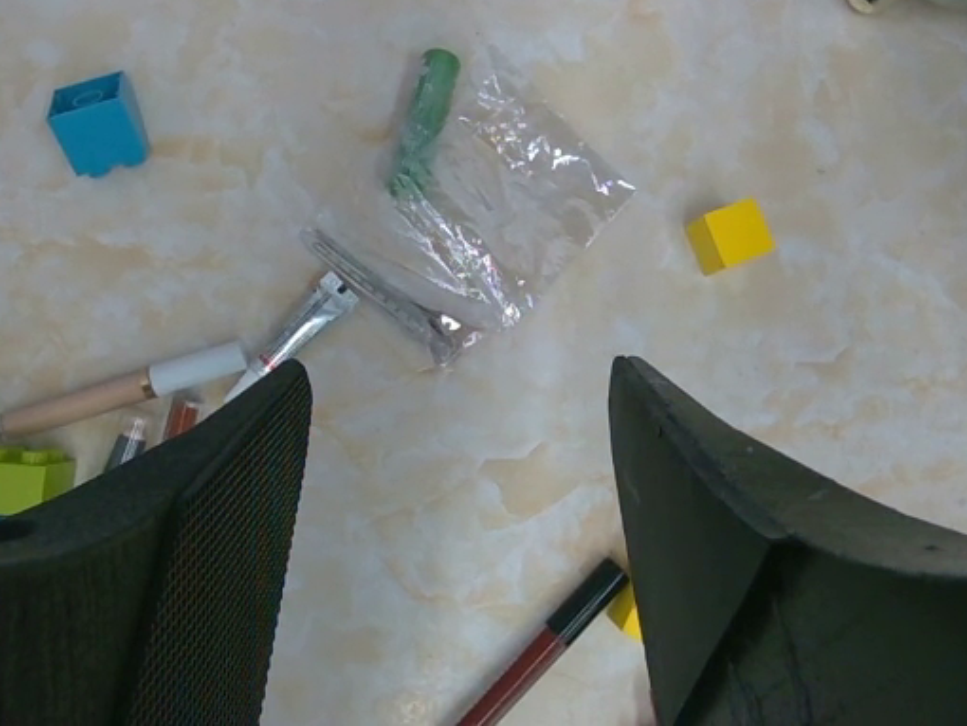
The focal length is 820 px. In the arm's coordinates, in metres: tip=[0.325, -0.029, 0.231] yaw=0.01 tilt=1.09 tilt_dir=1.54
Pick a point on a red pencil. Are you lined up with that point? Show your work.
Red pencil: pixel (588, 601)
Where the gripper would land, going straight down: (423, 422)
Gap right in the image: about 0.069 m
Gap up in the image: about -0.074 m
Image right, in the arm's axes = (cos(yaw), sin(yaw)) = (cos(0.01), sin(0.01)) = (1.000, 0.010)
Image up, in the arm's axes = (-sin(yaw), cos(yaw)) = (-0.010, 1.000)
Move = gap right * image right + gap up * image up = 0.069 * (1.000, 0.010) + (-0.074) * (-0.010, 1.000) = (0.070, -0.073) m
Goal = tip + move = (0.325, -0.029) + (0.070, -0.073) = (0.395, -0.102) m
Length of the move = sqrt(0.070^2 + (-0.073)^2) = 0.101 m
Lined up (within 0.02 m)? 0.101 >= 0.02, so no
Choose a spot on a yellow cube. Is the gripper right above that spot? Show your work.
Yellow cube: pixel (727, 234)
Where the gripper would land, going straight down: (423, 422)
Gap right in the image: about 0.130 m
Gap up in the image: about 0.080 m
Image right, in the arm's axes = (cos(yaw), sin(yaw)) = (cos(0.01), sin(0.01)) = (1.000, 0.010)
Image up, in the arm's axes = (-sin(yaw), cos(yaw)) = (-0.010, 1.000)
Move = gap right * image right + gap up * image up = 0.130 * (1.000, 0.010) + 0.080 * (-0.010, 1.000) = (0.129, 0.081) m
Goal = tip + move = (0.325, -0.029) + (0.129, 0.081) = (0.454, 0.052) m
Length of the move = sqrt(0.129^2 + 0.081^2) = 0.152 m
Lined up (within 0.02 m)? 0.152 >= 0.02, so no
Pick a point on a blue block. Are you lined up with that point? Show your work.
Blue block: pixel (95, 124)
Where the gripper would land, going straight down: (423, 422)
Gap right in the image: about -0.140 m
Gap up in the image: about 0.120 m
Image right, in the arm's axes = (cos(yaw), sin(yaw)) = (cos(0.01), sin(0.01)) = (1.000, 0.010)
Image up, in the arm's axes = (-sin(yaw), cos(yaw)) = (-0.010, 1.000)
Move = gap right * image right + gap up * image up = -0.140 * (1.000, 0.010) + 0.120 * (-0.010, 1.000) = (-0.141, 0.119) m
Goal = tip + move = (0.325, -0.029) + (-0.141, 0.119) = (0.184, 0.090) m
Length of the move = sqrt((-0.141)^2 + 0.119^2) = 0.185 m
Lined up (within 0.02 m)? 0.185 >= 0.02, so no
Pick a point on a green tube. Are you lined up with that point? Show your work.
Green tube: pixel (437, 80)
Where the gripper would land, going straight down: (423, 422)
Gap right in the image: about 0.003 m
Gap up in the image: about 0.149 m
Image right, in the arm's axes = (cos(yaw), sin(yaw)) = (cos(0.01), sin(0.01)) = (1.000, 0.010)
Image up, in the arm's axes = (-sin(yaw), cos(yaw)) = (-0.010, 1.000)
Move = gap right * image right + gap up * image up = 0.003 * (1.000, 0.010) + 0.149 * (-0.010, 1.000) = (0.002, 0.149) m
Goal = tip + move = (0.325, -0.029) + (0.002, 0.149) = (0.327, 0.120) m
Length of the move = sqrt(0.002^2 + 0.149^2) = 0.149 m
Lined up (within 0.02 m)? 0.149 >= 0.02, so no
